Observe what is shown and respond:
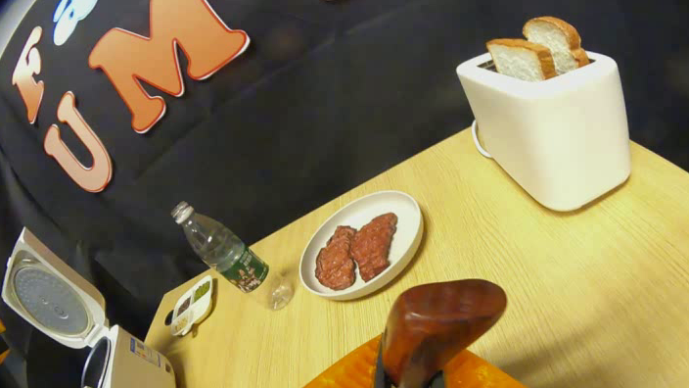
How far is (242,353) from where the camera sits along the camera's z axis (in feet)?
1.345

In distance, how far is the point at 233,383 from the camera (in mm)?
361

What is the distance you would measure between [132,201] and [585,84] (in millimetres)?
993

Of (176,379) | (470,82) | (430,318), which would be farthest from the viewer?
(176,379)

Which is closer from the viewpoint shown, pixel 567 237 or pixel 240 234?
pixel 567 237

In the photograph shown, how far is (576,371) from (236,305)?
54.7 cm

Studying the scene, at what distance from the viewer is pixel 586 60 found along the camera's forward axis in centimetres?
19.3

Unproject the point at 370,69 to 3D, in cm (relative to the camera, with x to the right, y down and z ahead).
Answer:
(4.1, -26.7, 54.8)

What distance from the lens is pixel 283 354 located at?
1.186 ft

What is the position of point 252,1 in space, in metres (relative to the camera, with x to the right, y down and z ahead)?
(-0.195, -0.411, 0.475)

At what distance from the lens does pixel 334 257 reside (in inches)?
17.62

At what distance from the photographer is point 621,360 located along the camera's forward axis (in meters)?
0.128

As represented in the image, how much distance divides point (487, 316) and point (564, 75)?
23.5 centimetres

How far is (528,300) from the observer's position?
23.2cm

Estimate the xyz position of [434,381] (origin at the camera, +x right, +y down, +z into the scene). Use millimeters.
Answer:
(29, 78, 92)

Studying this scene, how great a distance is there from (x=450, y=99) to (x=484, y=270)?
0.417 meters

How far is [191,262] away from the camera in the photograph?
2.859ft

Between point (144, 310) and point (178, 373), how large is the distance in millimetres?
794

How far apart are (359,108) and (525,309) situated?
495 mm

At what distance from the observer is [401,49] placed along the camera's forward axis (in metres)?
0.521

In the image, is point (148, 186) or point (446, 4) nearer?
point (446, 4)

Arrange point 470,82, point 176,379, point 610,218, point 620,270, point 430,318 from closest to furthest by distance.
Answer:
point 430,318, point 620,270, point 610,218, point 470,82, point 176,379

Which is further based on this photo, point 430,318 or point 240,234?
point 240,234
